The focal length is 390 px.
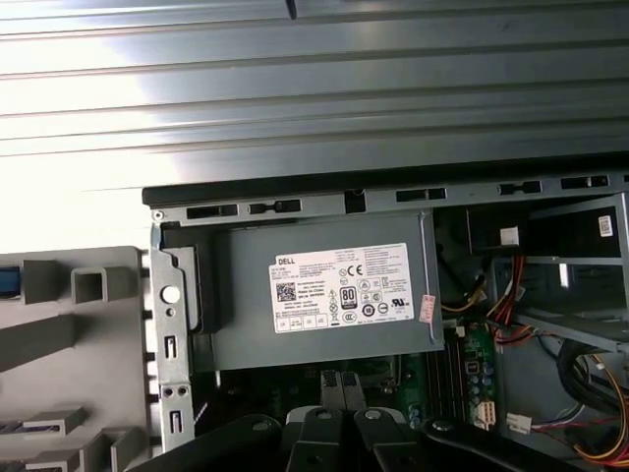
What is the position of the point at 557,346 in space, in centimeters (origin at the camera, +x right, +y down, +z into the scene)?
(23.4, 10.1, 37.0)

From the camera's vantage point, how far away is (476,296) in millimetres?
307

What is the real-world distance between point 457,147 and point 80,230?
37.5 cm

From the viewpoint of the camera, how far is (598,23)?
15.37 inches

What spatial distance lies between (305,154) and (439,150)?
0.434ft

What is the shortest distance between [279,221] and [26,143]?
31.8 centimetres

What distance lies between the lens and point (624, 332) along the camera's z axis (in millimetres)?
237

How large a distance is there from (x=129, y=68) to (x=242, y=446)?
0.394 metres

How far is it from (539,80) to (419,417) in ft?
1.147

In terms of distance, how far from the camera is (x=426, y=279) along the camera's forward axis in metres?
0.217

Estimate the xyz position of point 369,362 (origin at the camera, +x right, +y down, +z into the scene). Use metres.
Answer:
(0.049, 0.109, 0.347)

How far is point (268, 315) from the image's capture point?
0.214m

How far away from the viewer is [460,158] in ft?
1.251

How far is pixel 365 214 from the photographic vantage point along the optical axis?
213 mm

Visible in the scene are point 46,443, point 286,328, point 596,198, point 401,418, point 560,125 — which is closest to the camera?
point 401,418

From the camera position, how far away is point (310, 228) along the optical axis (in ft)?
0.709

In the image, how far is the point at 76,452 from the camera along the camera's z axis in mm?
345

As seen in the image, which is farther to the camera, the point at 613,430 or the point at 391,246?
the point at 613,430

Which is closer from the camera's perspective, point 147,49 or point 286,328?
point 286,328

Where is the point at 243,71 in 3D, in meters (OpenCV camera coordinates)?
(-0.070, -0.166, 0.379)

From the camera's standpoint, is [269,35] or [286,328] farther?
[269,35]

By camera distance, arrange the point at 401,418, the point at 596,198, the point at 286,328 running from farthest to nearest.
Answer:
the point at 596,198 → the point at 286,328 → the point at 401,418

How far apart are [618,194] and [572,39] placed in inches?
10.37
